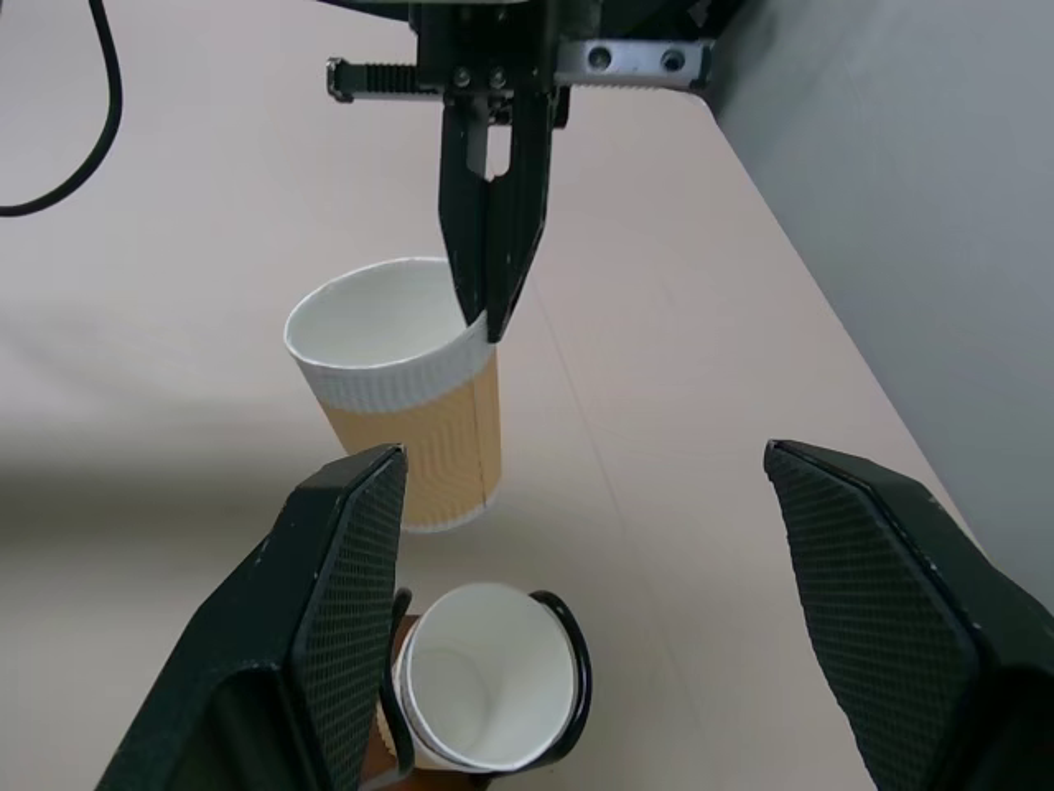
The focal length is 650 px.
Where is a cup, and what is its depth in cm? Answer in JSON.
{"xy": [437, 396], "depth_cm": 20.9}
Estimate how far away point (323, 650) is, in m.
0.065
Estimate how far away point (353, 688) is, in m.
0.073
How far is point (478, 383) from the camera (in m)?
0.219
